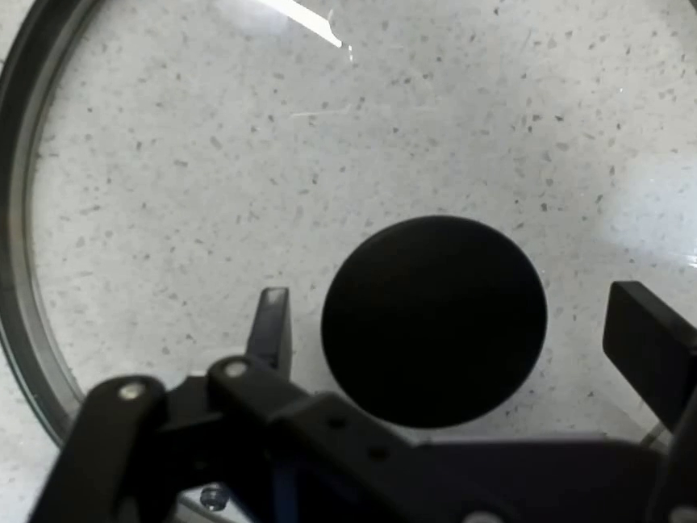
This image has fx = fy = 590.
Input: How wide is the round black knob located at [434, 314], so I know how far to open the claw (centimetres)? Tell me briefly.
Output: The width across the round black knob located at [434, 314] works out to 5.7 centimetres.
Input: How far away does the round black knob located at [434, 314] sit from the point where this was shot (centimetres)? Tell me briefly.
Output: The depth of the round black knob located at [434, 314] is 14.7 centimetres.
